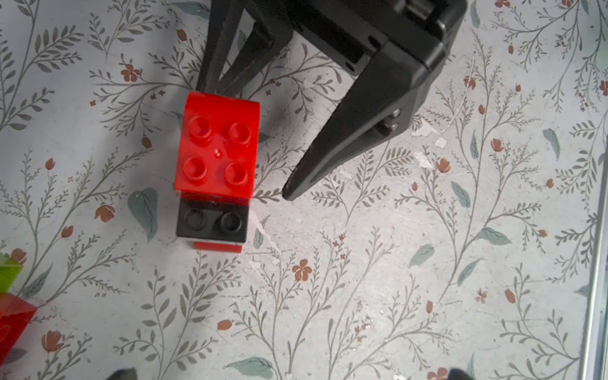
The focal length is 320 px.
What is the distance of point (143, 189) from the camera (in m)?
0.210

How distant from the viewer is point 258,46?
0.194 m

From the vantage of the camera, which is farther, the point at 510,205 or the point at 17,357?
the point at 510,205

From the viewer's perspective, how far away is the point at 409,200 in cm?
25.5

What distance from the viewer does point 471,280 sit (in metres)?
0.252

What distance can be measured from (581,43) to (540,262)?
0.718 feet

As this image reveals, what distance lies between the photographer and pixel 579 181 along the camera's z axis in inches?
11.75

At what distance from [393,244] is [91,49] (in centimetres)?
25.8

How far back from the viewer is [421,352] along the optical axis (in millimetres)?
230

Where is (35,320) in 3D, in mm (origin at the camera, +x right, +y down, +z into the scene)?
(-163, 74, 178)

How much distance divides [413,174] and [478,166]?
0.061m

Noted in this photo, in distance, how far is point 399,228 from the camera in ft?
0.812

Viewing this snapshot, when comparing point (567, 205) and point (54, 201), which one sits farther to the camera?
point (567, 205)

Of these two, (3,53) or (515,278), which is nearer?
(3,53)

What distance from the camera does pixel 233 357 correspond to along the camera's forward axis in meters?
0.199

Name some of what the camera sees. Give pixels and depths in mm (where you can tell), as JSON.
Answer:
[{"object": "red brick", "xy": [217, 144], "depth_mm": 133}, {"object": "black brick", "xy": [211, 222]}]

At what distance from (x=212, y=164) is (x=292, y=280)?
4.58 inches

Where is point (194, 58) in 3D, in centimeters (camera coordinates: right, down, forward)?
(-8.4, -9.2, 24.0)
